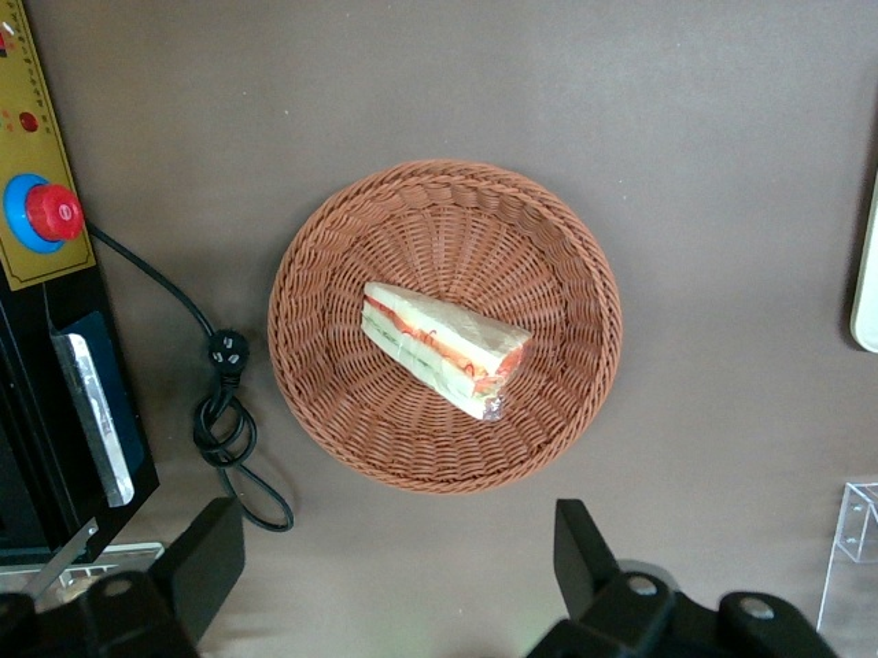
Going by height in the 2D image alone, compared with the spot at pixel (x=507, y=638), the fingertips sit higher.
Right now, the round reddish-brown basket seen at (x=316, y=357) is 34 cm from the gripper tips.
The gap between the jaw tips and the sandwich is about 23 cm.
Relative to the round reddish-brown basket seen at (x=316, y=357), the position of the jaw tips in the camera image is lower.
